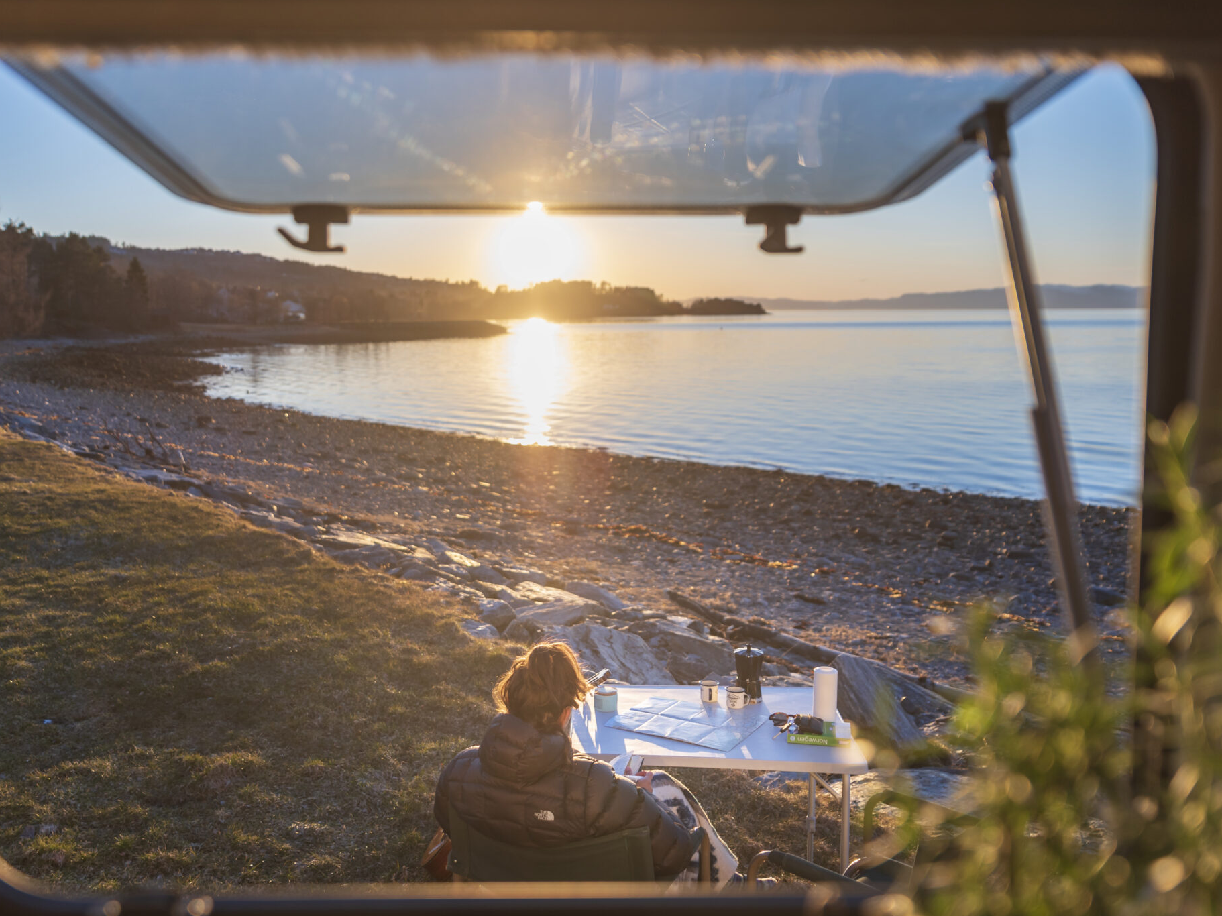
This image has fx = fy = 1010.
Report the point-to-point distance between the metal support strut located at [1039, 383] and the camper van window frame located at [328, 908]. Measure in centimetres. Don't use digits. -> fifty-nine centimetres
